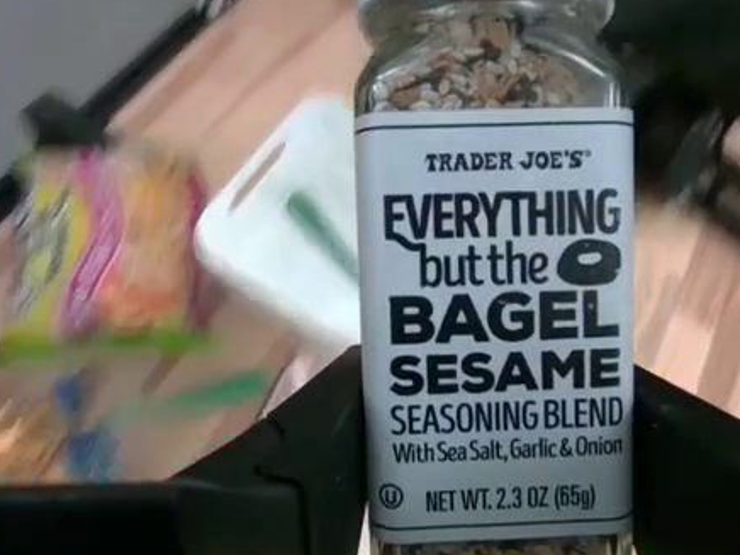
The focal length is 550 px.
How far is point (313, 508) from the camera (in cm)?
6.0
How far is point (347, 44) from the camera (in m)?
0.472
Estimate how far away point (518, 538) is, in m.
0.081
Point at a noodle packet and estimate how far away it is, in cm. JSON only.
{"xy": [109, 280], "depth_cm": 31.7}
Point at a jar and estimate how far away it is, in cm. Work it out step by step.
Location: (494, 180)
Endpoints: (362, 279), (630, 279)
Size in the image = 630 - 362 = 268 px
Real size: about 3.9 cm
Distance from the camera = focal length * real size / size in the image = 550 * 3.9 / 268 = 8.0 cm
